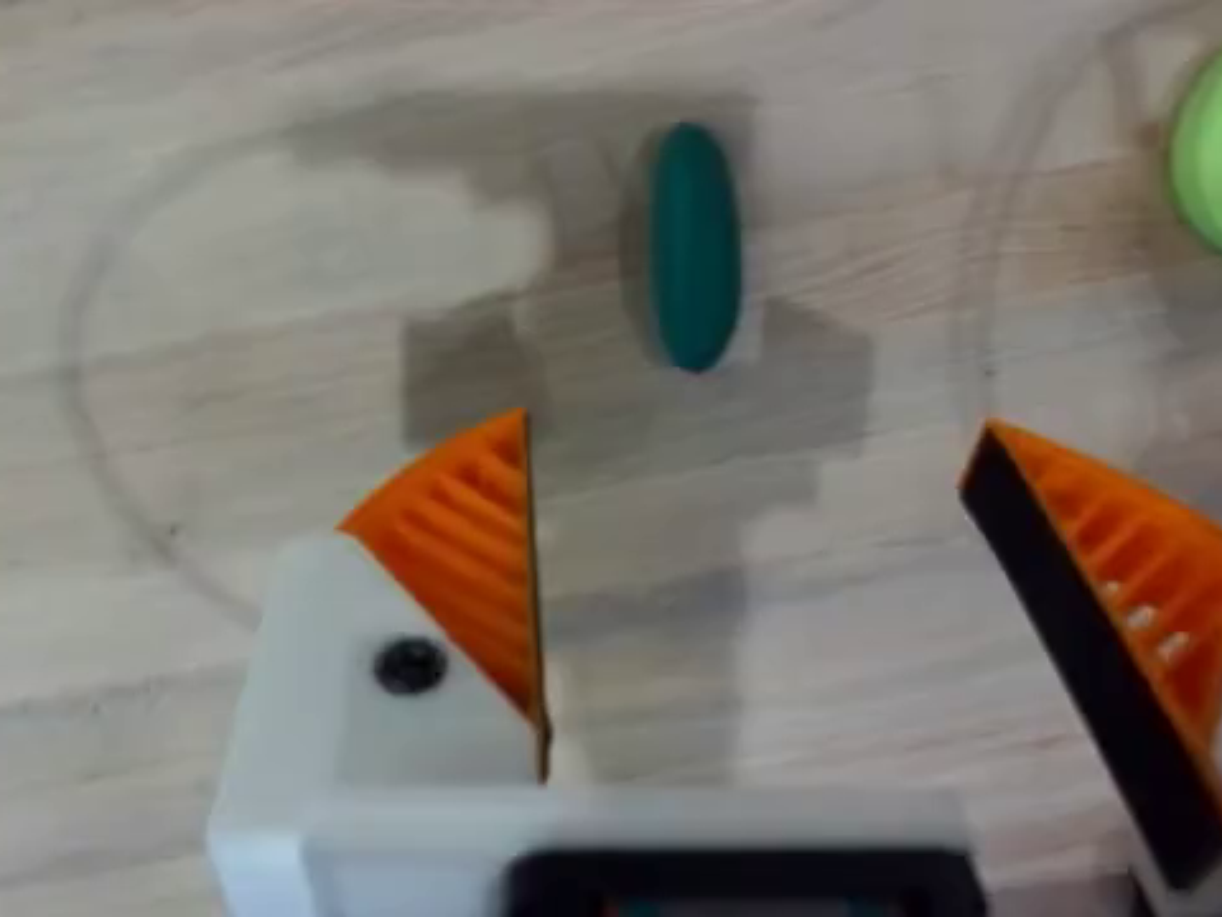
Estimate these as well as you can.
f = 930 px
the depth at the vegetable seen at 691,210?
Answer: Approximately 34.3 centimetres.
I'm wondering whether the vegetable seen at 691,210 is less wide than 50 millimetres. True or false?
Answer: True.
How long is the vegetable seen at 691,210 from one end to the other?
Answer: Approximately 8.9 centimetres.
